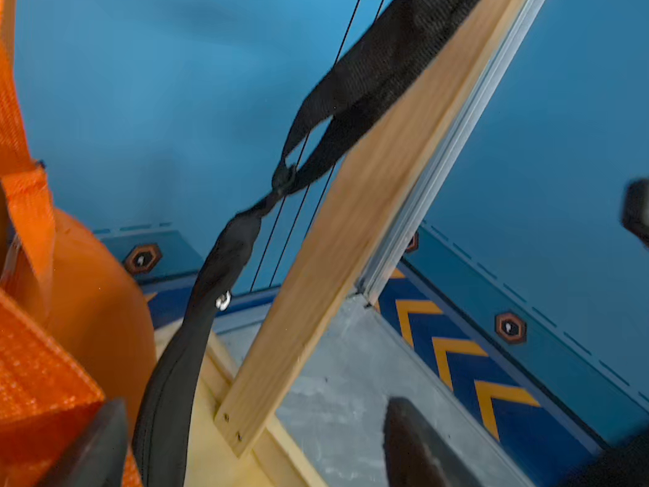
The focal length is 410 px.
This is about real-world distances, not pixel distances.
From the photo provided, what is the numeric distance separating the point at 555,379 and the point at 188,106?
1.943 ft

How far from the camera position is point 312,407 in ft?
1.799

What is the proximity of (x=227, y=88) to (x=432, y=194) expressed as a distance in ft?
1.417

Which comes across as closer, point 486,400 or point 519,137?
point 519,137

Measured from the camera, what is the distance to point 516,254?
2.161ft

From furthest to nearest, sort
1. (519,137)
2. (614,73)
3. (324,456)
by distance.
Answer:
(519,137) → (614,73) → (324,456)

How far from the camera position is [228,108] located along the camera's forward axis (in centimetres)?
40.3

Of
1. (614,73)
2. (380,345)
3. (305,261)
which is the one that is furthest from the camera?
(380,345)

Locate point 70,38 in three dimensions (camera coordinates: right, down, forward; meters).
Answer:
(-0.188, -0.142, 0.268)

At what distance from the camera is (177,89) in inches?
13.84

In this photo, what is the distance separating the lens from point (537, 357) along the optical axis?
659 mm

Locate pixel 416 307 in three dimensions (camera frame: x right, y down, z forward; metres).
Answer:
(0.154, 0.100, 0.784)

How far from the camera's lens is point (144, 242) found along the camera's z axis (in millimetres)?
438

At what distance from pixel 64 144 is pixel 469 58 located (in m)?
0.309

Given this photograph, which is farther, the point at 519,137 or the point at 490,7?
the point at 519,137

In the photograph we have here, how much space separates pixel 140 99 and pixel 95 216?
12.1 centimetres

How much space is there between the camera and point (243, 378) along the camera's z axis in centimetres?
41.3

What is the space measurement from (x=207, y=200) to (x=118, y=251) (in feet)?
0.359

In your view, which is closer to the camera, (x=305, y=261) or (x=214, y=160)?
(x=305, y=261)

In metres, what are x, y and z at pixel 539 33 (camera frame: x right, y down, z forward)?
(0.289, -0.272, 0.589)

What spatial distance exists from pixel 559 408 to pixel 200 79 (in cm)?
61.8

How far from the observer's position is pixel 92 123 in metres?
0.317

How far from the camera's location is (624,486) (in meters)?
0.418
